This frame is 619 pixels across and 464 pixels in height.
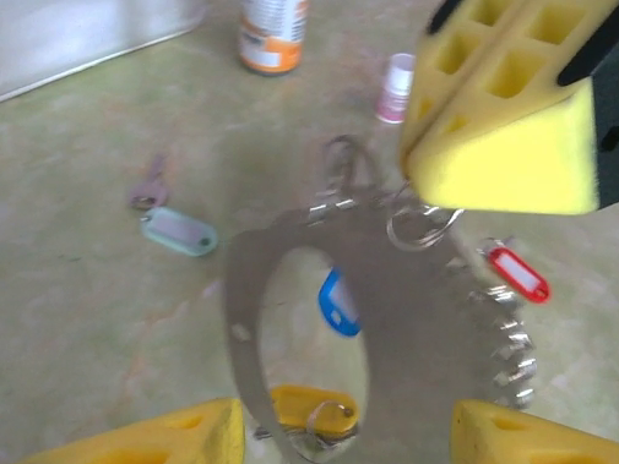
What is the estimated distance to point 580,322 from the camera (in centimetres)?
30.8

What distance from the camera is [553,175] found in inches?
3.79

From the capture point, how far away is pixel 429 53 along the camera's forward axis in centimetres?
11.6

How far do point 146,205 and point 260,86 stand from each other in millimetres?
156

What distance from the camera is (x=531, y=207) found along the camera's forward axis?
0.343ft

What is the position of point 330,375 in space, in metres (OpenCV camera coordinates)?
(0.012, 0.080, 0.265)

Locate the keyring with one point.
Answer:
(421, 316)

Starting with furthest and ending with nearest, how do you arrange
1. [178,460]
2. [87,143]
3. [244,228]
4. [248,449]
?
[87,143], [244,228], [248,449], [178,460]

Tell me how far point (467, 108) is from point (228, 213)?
9.50 inches

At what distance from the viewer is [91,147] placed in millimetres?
344

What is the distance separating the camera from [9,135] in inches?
13.41

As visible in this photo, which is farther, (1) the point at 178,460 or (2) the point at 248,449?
(2) the point at 248,449

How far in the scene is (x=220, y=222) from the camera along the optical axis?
31.9 centimetres

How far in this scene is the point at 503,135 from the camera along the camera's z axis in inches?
3.66

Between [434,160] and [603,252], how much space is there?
1.038 ft

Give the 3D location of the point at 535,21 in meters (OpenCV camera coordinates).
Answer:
(0.046, -0.043, 0.097)

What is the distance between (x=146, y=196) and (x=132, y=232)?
2.9cm

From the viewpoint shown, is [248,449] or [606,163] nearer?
[606,163]
